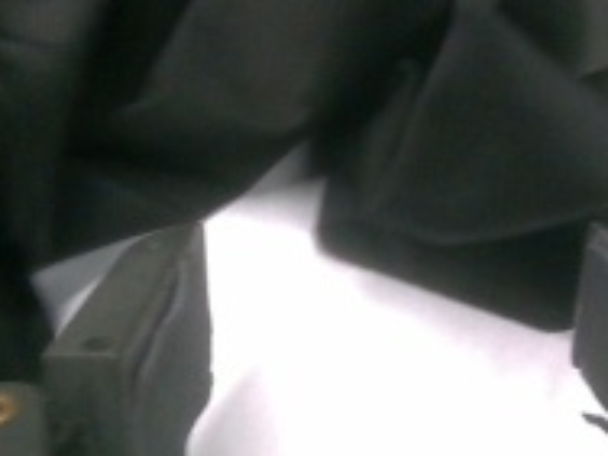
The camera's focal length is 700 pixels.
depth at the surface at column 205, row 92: 15.0 centimeters
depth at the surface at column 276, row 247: 15.7 centimeters
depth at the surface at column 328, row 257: 15.8 centimeters
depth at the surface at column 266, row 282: 15.1 centimeters
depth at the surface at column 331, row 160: 16.9 centimeters
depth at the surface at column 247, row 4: 15.0 centimeters
